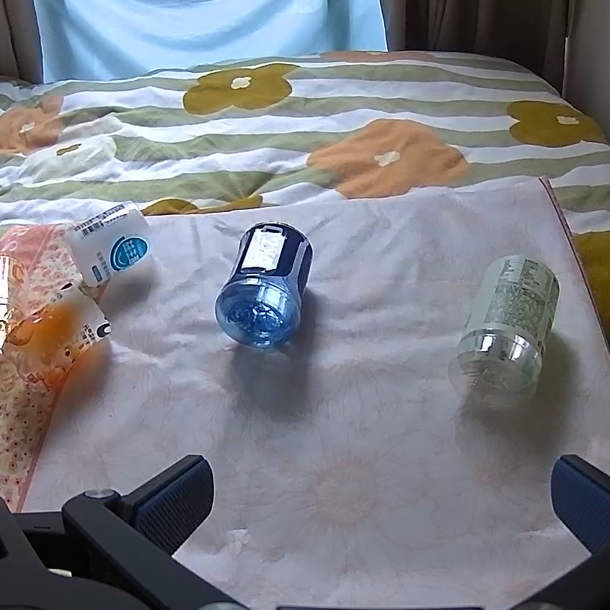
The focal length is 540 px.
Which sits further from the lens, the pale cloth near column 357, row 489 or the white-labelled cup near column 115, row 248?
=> The white-labelled cup
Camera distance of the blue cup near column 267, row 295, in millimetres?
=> Roughly 383 mm
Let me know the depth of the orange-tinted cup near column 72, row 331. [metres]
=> Roughly 0.372 m
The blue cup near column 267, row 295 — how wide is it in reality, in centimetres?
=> Roughly 5.6 cm
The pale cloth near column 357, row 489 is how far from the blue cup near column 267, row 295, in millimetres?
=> Roughly 152 mm
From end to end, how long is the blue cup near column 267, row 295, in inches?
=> Roughly 4.0 in
